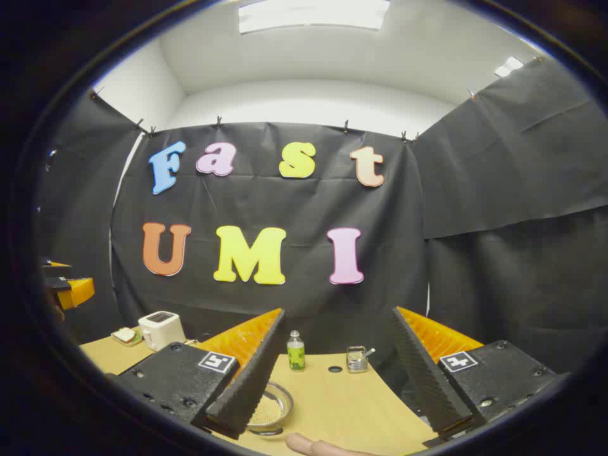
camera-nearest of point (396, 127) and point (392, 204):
point (392, 204)
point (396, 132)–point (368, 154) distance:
375 millimetres
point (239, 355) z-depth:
85 millimetres
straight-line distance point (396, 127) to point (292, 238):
1079 millimetres
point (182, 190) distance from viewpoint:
921 millimetres
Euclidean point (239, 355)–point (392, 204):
1026 millimetres
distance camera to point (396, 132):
1111 millimetres
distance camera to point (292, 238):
937 millimetres
